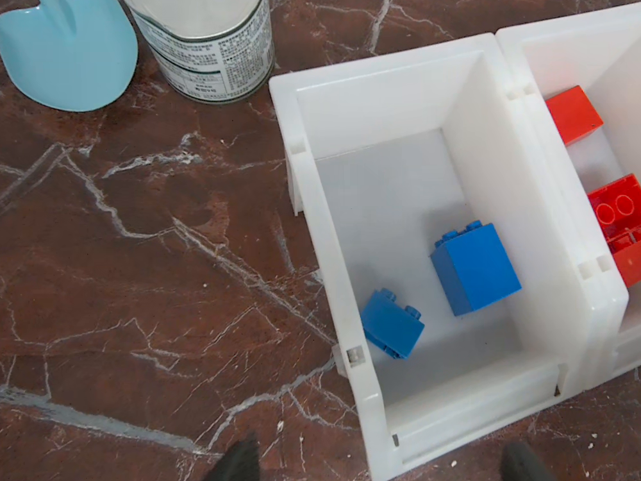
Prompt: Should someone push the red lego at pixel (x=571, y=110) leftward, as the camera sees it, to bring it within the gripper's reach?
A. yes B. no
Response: A.

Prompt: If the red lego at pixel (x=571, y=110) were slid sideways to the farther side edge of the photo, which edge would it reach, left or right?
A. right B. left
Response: B.

